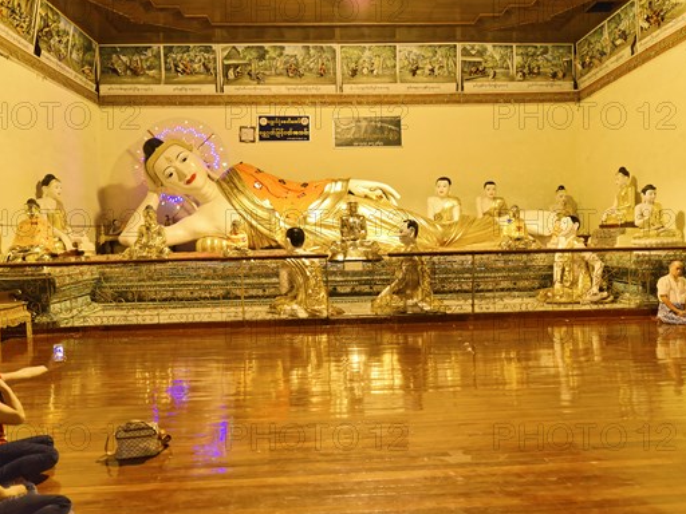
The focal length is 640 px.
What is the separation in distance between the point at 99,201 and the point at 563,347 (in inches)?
316

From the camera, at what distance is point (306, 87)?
413 inches

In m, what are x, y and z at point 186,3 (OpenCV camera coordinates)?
(-2.15, -3.50, 8.84)

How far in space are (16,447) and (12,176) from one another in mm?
5729

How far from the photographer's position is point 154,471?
8.35 ft

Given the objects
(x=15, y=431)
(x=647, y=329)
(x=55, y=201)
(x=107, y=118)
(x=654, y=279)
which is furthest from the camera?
(x=107, y=118)

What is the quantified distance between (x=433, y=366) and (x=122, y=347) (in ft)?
8.47

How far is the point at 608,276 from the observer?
7.22 meters

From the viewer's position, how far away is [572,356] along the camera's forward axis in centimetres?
443

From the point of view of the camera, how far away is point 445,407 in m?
3.28

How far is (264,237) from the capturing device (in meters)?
8.16

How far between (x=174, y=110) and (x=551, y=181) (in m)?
6.42

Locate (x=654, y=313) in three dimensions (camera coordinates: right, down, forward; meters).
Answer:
(3.05, 0.56, 6.16)

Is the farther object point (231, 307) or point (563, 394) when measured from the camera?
point (231, 307)

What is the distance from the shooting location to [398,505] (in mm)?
2151

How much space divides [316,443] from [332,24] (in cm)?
822

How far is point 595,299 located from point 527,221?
1943 millimetres

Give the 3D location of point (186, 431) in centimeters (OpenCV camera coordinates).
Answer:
(-74, 83, 301)

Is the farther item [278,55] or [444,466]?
[278,55]

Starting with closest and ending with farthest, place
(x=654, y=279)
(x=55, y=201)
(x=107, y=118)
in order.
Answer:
(x=654, y=279) < (x=55, y=201) < (x=107, y=118)

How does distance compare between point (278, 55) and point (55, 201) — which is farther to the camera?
point (278, 55)

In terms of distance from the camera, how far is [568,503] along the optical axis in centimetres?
212

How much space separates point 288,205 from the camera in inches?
323
